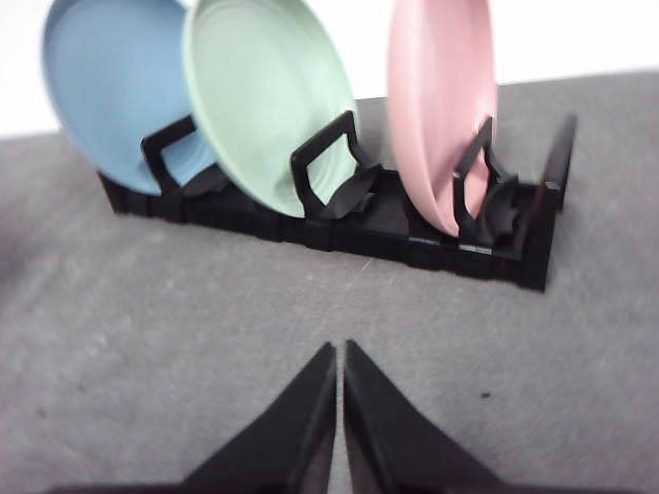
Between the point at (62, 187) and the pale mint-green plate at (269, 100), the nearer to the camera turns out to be the pale mint-green plate at (269, 100).
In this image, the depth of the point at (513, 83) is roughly twenty-six inches.
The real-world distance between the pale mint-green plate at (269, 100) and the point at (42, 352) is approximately ten inches.
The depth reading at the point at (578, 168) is seventeen inches.
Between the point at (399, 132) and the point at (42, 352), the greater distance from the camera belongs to the point at (42, 352).
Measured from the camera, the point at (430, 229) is thirteen inches away.
